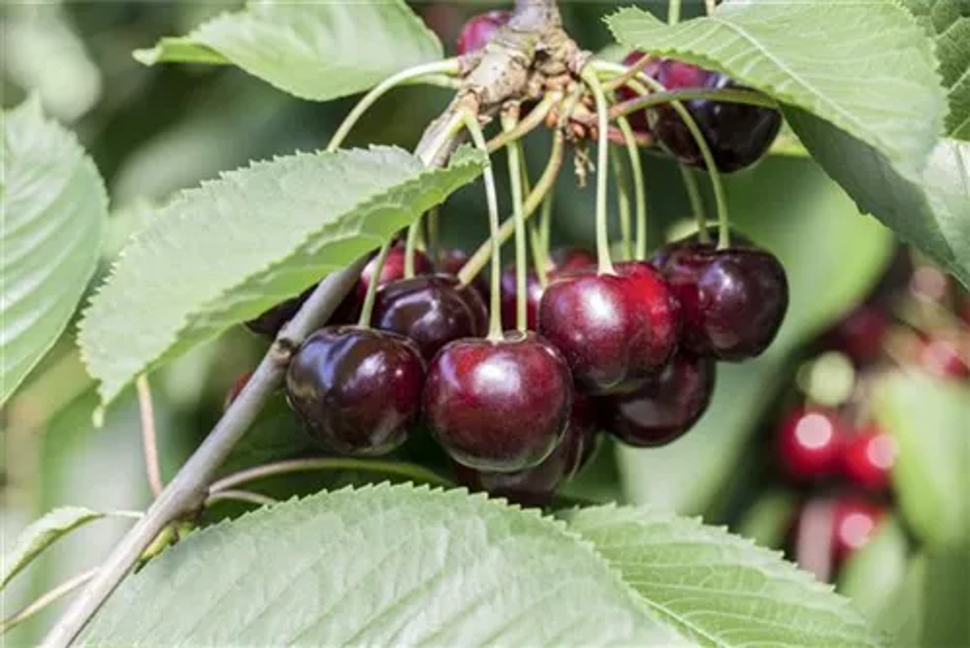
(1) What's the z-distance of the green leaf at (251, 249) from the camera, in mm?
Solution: 326
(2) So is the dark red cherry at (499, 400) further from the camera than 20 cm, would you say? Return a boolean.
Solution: true
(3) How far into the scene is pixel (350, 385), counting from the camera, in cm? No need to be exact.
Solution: 38
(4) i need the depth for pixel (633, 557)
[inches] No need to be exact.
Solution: 16
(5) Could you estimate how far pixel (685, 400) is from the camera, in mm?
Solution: 417
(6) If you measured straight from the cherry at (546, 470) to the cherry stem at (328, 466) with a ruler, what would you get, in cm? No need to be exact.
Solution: 5
